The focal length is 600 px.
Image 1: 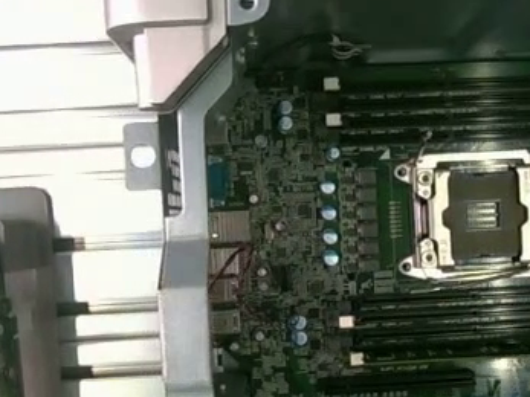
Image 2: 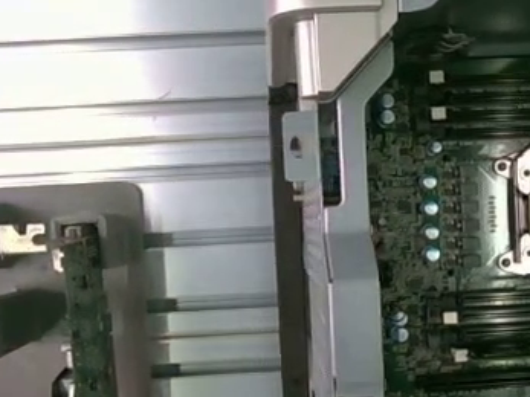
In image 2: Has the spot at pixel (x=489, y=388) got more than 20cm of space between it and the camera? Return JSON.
{"value": true}
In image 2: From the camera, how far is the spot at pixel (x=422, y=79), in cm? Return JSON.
{"value_cm": 34.5}
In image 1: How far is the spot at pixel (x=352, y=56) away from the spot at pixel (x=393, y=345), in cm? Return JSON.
{"value_cm": 16.7}
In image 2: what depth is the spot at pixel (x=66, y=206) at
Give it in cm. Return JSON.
{"value_cm": 36.4}
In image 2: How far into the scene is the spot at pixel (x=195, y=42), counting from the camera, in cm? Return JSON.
{"value_cm": 37.1}
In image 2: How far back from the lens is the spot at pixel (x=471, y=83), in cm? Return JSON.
{"value_cm": 34.4}
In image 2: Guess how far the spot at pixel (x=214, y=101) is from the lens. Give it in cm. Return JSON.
{"value_cm": 36.9}
